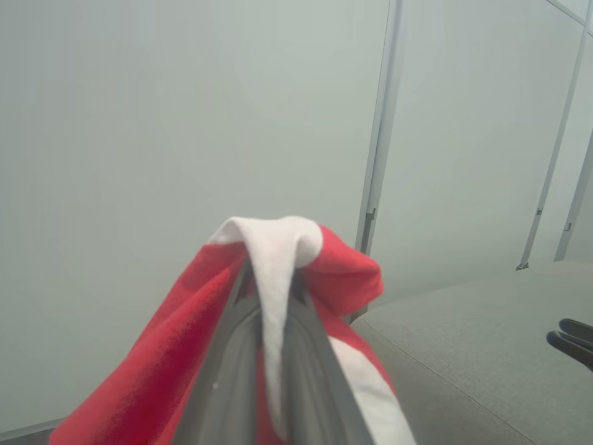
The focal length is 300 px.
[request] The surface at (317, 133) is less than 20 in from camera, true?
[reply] nope
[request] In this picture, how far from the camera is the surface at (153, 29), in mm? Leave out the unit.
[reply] 504
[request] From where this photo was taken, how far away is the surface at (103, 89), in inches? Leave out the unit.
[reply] 19.2
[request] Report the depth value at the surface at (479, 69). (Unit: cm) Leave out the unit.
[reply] 96.4
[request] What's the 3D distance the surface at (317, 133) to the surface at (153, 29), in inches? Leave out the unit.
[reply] 15.7
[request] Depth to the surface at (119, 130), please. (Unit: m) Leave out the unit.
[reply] 0.514
